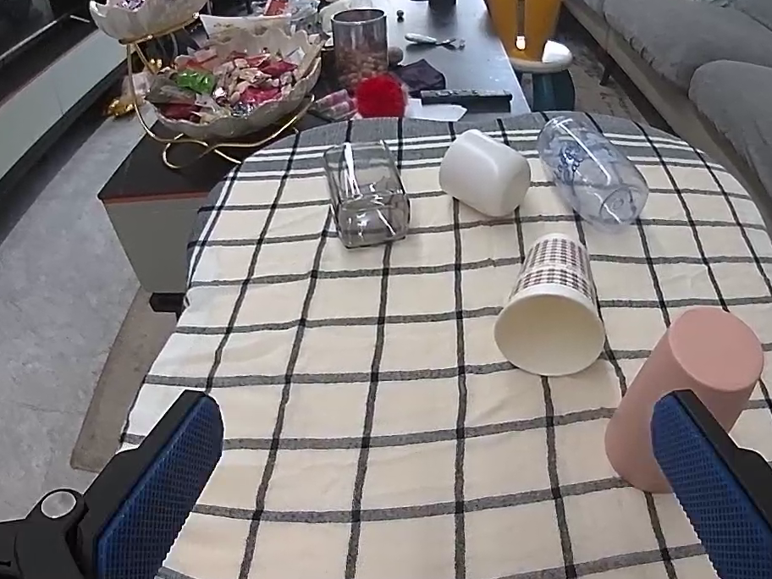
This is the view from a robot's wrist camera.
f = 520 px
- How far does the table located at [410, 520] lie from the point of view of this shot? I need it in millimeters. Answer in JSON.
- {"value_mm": 278}
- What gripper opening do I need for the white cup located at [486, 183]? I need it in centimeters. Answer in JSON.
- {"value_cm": 8.2}
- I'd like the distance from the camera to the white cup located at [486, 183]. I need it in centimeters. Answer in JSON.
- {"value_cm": 46.1}
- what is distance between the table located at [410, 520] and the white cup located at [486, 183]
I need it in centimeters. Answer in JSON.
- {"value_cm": 29.1}
